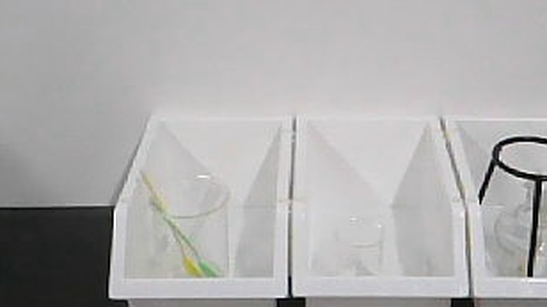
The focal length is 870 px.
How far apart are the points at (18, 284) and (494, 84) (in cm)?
52.7
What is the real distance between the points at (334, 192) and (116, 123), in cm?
24.9
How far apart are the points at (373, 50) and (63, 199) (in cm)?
38.8
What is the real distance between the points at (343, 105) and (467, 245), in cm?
23.7
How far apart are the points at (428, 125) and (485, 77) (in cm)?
7.9
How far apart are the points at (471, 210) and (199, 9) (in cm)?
34.1
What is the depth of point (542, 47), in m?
0.909
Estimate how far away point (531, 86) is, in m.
0.925
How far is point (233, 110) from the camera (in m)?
0.942
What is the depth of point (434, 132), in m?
0.926
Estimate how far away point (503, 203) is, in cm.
97.0
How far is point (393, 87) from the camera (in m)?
0.932
